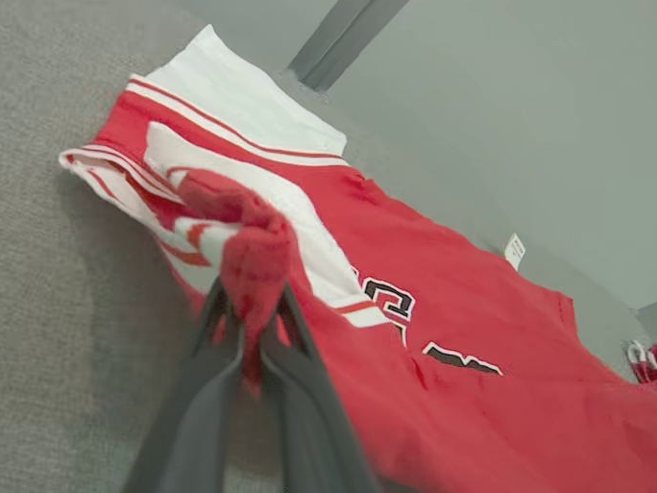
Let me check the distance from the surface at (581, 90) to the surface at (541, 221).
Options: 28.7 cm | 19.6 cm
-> 28.7 cm
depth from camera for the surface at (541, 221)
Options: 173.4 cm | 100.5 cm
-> 100.5 cm
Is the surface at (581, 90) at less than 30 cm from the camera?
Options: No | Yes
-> No
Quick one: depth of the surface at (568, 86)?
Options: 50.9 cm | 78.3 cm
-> 78.3 cm
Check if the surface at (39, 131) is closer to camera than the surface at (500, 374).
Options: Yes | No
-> Yes
